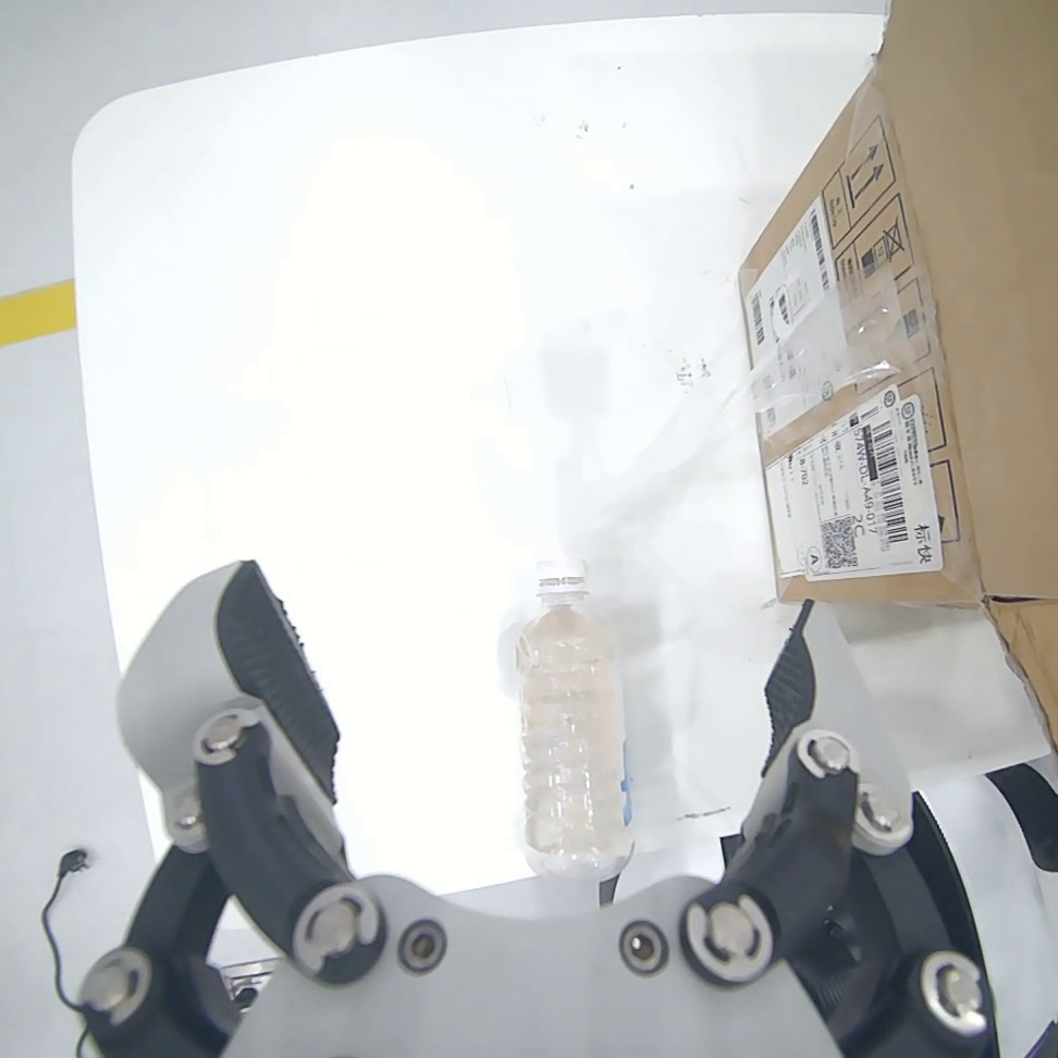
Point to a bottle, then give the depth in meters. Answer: <574, 724>, 0.283 m
